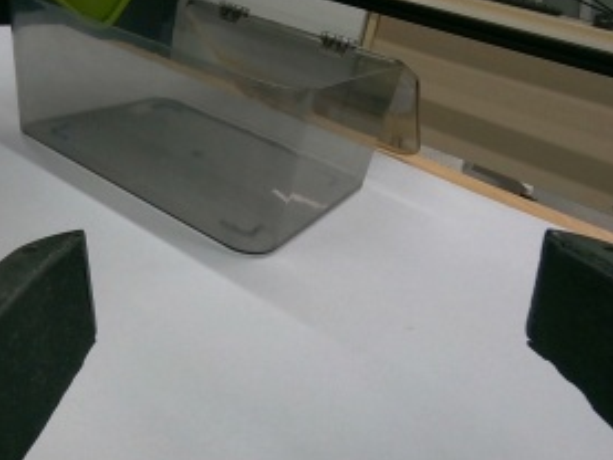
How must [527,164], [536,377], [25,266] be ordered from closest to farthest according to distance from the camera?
[25,266]
[536,377]
[527,164]

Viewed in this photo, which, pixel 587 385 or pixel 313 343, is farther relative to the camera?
pixel 313 343

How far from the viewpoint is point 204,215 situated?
27.3 centimetres

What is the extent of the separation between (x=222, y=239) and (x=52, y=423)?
0.441 ft

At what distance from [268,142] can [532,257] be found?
0.224 meters

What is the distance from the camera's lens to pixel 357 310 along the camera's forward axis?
256 mm

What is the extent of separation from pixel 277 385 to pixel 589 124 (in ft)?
4.396

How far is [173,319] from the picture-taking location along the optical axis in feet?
0.710

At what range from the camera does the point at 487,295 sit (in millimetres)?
300

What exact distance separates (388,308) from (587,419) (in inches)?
3.95

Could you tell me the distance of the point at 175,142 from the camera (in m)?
0.263

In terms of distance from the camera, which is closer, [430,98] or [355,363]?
[355,363]

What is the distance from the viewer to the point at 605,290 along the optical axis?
0.265ft

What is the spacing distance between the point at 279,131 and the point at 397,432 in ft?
0.470

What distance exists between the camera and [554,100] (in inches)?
50.92

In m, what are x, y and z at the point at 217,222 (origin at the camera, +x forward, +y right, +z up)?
(0.270, -0.051, 0.005)

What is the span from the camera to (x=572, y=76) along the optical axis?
1.251 m

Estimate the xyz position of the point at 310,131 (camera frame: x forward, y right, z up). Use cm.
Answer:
(24.7, 0.2, 5.1)

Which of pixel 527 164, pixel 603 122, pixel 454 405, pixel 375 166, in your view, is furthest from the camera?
pixel 527 164

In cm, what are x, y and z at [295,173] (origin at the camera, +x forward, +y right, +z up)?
(25.6, -0.6, 3.0)

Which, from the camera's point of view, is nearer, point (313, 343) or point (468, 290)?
point (313, 343)

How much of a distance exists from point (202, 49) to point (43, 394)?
1.333 ft

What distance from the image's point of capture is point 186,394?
185 mm
